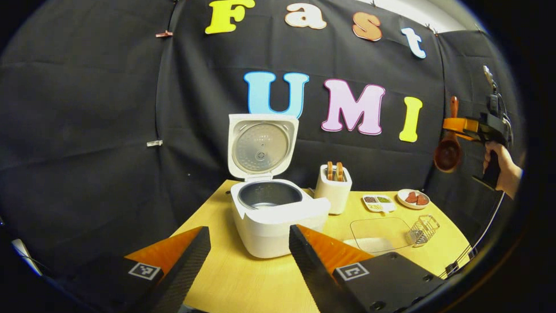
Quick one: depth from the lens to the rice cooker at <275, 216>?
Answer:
16.0 inches
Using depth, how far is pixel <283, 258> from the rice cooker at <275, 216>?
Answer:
7.0 inches
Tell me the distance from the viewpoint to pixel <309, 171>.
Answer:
38.9 inches
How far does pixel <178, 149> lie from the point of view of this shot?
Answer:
37.0 inches
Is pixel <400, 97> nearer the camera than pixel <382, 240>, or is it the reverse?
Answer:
pixel <382, 240>
